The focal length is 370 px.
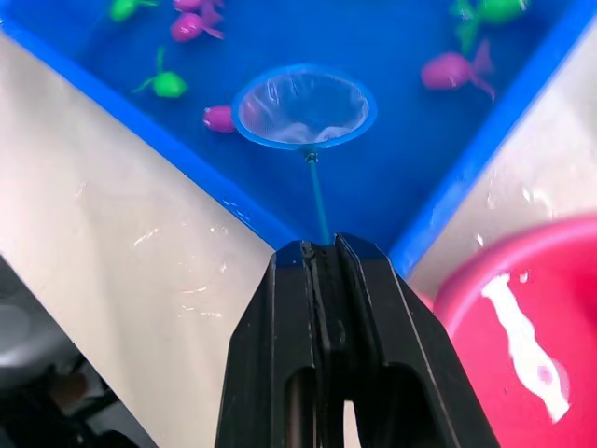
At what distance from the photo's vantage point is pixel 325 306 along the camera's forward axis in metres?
0.068

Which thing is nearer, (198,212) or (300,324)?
(300,324)

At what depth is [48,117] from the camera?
28.7 centimetres

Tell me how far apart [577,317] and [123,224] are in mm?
272

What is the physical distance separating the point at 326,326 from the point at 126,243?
22.3 centimetres

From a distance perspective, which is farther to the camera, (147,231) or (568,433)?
(147,231)

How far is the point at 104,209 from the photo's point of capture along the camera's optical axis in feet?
0.854

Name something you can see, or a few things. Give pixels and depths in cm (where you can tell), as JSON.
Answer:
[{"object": "pink fish", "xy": [218, 118], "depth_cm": 22.3}, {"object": "pink bucket", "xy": [522, 328]}, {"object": "blue-rimmed net hoop", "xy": [304, 107]}]

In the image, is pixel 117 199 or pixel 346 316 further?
pixel 117 199

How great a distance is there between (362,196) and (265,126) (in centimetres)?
6.3

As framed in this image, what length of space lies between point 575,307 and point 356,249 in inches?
6.19

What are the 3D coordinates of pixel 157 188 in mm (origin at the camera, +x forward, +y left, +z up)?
(249, 97, 23)

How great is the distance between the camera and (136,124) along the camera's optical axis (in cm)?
19.1

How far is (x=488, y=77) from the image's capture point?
19.4 cm

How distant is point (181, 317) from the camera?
0.231 metres

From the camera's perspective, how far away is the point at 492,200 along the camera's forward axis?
0.197 metres

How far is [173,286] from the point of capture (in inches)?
9.28

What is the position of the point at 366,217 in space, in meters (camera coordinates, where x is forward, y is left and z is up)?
(0.195, -0.036, 0.002)
